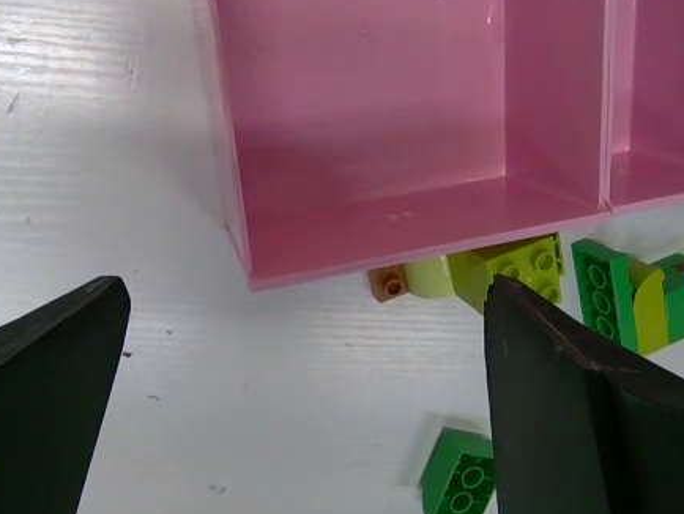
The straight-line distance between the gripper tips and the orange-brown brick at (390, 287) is 0.17 m.
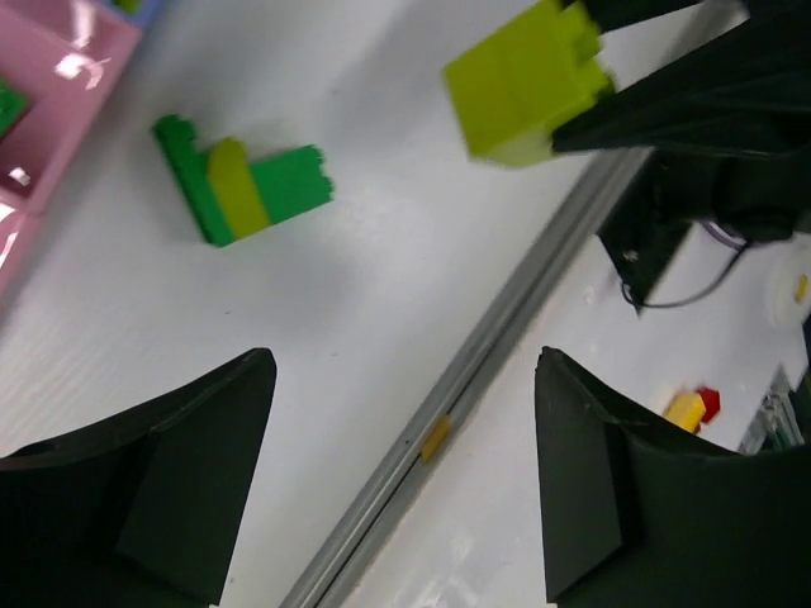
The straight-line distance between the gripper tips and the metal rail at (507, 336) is 0.28 m.
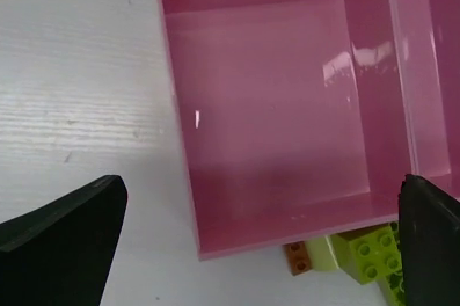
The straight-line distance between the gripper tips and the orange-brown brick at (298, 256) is 0.22 m.
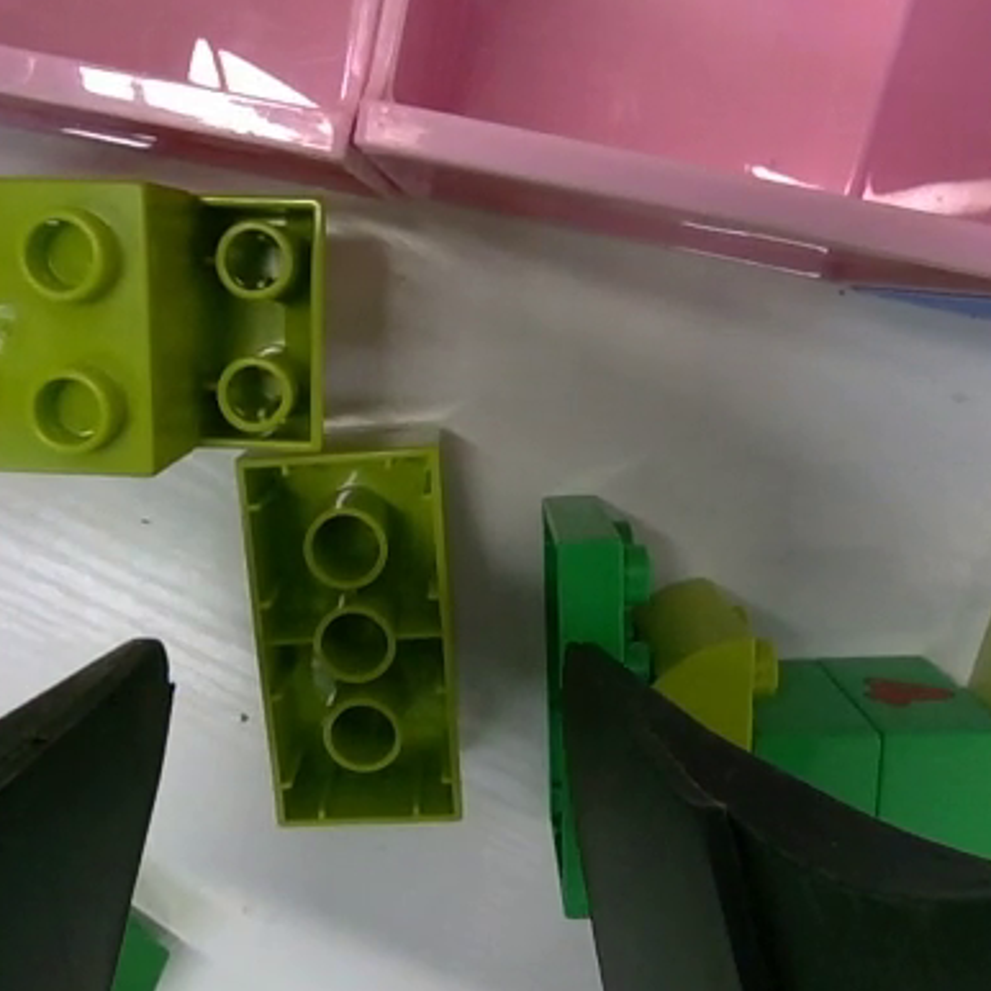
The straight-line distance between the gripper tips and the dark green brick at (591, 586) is 0.04 m.
